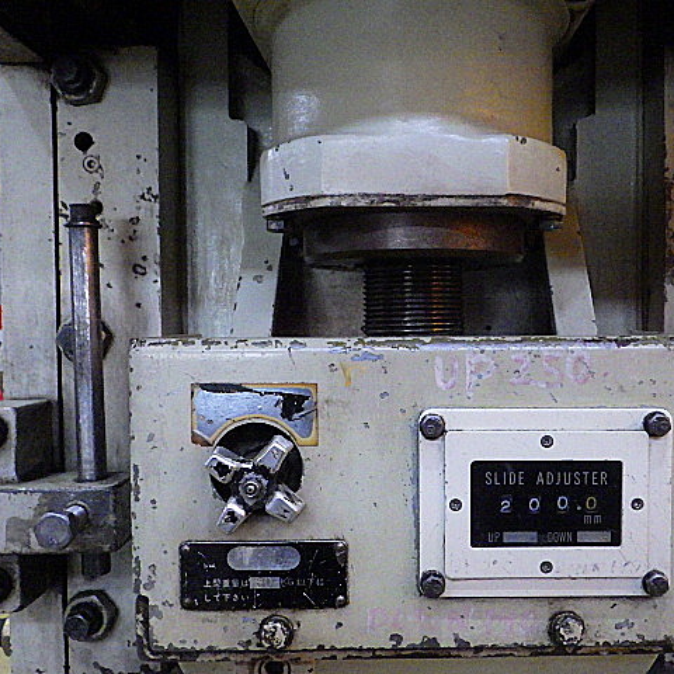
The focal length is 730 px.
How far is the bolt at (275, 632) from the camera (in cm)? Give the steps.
Edge pixels: (257, 632), (294, 632)
Actual size ≈ 2.4 cm
Size in the image = 294 - 257 = 37 px
Distance = focal length * actual size / size in the image = 730 * 2.4 / 37 = 47.4 cm
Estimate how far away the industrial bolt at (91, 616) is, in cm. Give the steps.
Edge pixels: (65, 615), (117, 615)
Actual size ≈ 3.8 cm
Size in the image = 117 - 65 = 52 px
Distance = focal length * actual size / size in the image = 730 * 3.8 / 52 = 53.3 cm
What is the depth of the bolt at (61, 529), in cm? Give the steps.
Edge pixels: (35, 538), (89, 517)
Actual size ≈ 3.5 cm
Size in the image = sqrt((89 - 35)^2 + (538 - 517)^2) = 58 px
Distance = focal length * actual size / size in the image = 730 * 3.5 / 58 = 44.1 cm
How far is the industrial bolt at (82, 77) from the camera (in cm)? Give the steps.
Edge pixels: (51, 79), (107, 79)
Actual size ≈ 3.9 cm
Size in the image = 107 - 51 = 56 px
Distance = focal length * actual size / size in the image = 730 * 3.9 / 56 = 50.8 cm
